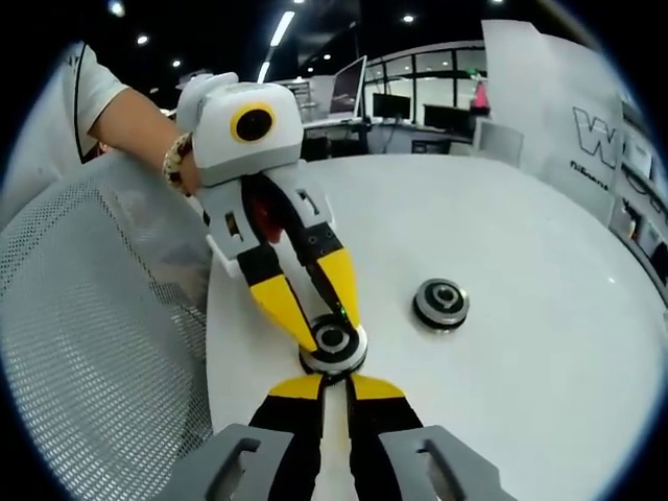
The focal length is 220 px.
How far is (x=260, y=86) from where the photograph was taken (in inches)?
3.75

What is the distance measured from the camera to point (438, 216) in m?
0.279

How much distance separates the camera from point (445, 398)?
0.105 m

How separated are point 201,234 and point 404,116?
295.7cm

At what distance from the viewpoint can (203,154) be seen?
3.88 inches

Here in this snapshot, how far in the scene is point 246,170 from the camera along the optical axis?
128 millimetres

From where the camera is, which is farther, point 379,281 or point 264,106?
point 379,281

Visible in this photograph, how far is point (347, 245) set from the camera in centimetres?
23.1

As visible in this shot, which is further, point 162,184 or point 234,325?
point 162,184

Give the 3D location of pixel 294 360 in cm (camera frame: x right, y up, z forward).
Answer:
(-2.7, -6.1, 13.3)

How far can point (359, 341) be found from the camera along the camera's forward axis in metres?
0.122

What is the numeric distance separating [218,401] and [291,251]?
0.528 feet

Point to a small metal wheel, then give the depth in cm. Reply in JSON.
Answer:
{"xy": [332, 342], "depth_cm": 12.1}

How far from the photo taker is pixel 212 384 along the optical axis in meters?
0.116

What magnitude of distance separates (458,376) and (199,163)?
0.208 meters

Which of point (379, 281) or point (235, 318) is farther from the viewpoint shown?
point (379, 281)

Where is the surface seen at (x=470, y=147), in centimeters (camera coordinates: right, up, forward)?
(131.3, 117.7, 164.1)

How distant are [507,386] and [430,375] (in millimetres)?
62
